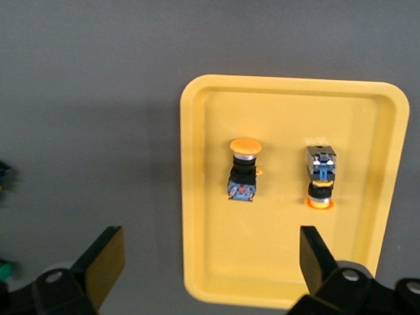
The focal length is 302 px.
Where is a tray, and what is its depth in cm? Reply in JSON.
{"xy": [286, 270], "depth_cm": 45.3}
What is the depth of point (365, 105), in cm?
37.3
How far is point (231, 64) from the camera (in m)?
0.375
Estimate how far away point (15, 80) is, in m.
0.406
